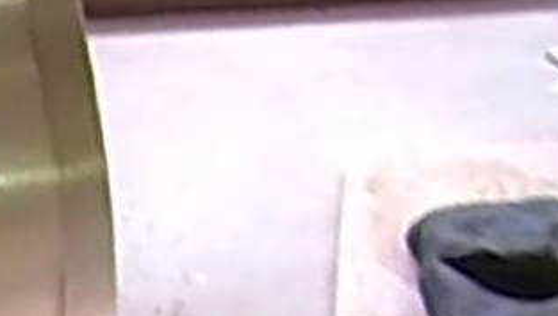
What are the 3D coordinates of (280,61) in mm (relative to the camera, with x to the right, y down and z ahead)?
(1, -83, 1157)

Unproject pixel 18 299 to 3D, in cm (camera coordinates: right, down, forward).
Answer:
(-12.5, 6.8, 63.1)

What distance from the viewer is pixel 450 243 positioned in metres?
0.677

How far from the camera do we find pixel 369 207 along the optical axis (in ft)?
2.747

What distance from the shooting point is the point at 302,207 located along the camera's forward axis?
2.879 ft

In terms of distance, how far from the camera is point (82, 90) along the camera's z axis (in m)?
0.741

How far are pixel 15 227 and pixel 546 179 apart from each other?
400mm

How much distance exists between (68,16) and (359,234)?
0.224 meters

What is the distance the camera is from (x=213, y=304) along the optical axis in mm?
765

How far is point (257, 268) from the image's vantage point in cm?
80.0

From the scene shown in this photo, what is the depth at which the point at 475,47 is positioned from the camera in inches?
44.18

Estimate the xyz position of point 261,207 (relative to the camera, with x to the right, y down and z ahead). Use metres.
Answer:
(-0.012, 0.033, 0.886)

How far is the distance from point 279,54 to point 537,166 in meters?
0.324

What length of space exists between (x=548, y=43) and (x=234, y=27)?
0.271 metres

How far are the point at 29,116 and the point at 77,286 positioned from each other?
0.309ft

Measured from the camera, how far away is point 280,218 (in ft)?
2.881

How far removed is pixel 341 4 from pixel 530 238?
60.8 cm

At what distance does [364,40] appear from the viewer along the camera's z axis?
3.629ft
